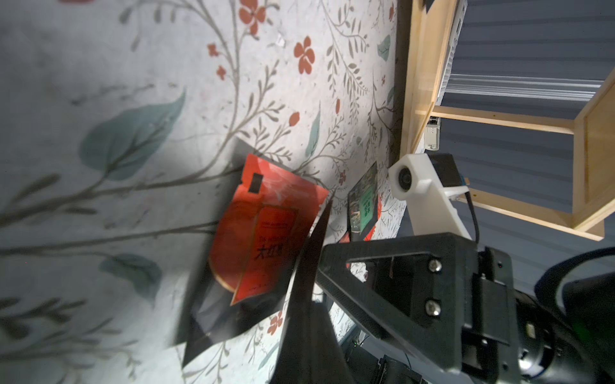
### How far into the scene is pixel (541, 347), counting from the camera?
About 0.137 metres

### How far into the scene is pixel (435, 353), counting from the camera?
About 0.114 metres

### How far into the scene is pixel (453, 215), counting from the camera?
About 0.163 metres

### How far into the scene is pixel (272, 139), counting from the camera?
About 0.108 metres

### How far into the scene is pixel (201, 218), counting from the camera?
About 0.087 metres

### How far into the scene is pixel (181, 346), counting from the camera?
About 0.097 metres

